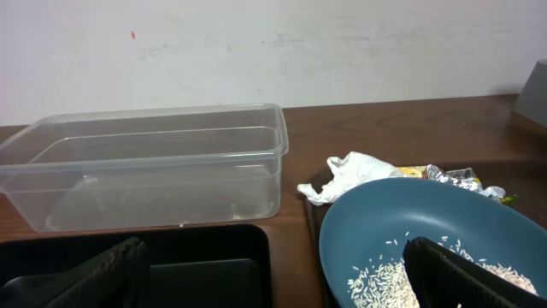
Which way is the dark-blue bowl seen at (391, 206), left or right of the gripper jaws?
right
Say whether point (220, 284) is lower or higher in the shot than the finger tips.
lower
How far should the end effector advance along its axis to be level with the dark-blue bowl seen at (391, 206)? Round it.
0.18 meters
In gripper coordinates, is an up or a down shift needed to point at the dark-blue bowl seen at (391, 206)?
down
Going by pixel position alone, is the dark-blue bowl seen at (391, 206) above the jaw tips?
yes
